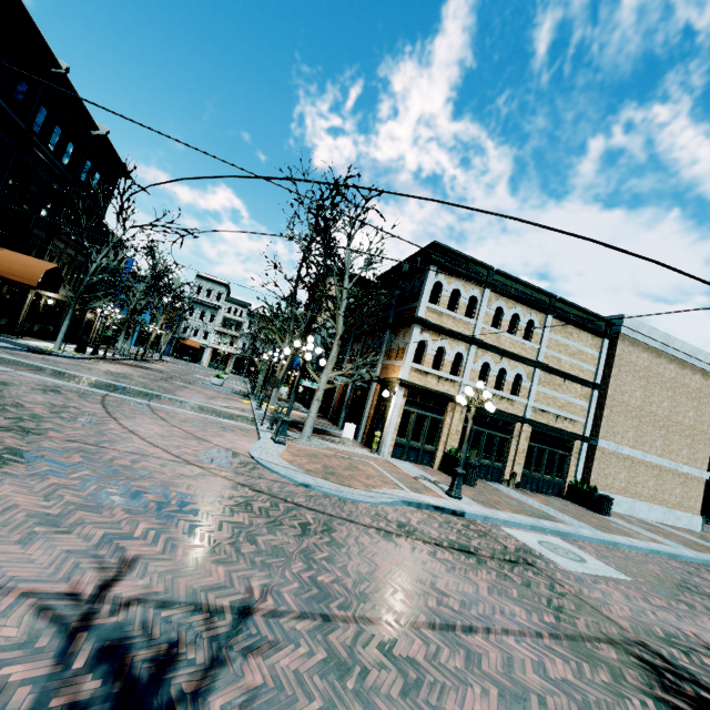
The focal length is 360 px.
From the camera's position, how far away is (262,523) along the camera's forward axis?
5680 millimetres

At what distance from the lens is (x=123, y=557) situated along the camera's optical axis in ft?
12.6

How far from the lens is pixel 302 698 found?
274 centimetres

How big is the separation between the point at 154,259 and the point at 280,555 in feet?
103

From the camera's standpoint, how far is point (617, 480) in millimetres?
19359

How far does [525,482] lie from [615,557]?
8008mm

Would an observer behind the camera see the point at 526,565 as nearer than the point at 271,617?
No

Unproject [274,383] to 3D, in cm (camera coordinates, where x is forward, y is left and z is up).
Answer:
(1415, 321, -113)

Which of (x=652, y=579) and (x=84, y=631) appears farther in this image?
(x=652, y=579)

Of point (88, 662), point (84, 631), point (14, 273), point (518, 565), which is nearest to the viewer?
point (88, 662)

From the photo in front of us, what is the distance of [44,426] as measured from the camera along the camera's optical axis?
7.28 m

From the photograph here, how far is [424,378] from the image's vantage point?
1585 centimetres

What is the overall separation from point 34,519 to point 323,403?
2550 centimetres

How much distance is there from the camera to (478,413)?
16.8 meters

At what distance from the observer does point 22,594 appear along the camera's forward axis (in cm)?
300

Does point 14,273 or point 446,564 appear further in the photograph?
point 14,273

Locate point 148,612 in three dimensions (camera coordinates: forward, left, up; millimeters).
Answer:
(3170, 1847, -2303)

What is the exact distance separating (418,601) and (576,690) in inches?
69.5

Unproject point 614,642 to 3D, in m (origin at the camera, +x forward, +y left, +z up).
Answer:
(4.97, -3.63, -4.03)

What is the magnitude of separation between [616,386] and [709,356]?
7618mm

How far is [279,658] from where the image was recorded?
307 cm

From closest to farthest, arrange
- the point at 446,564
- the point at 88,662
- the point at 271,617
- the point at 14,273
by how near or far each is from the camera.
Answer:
the point at 88,662 → the point at 271,617 → the point at 446,564 → the point at 14,273

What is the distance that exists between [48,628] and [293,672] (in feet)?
6.38
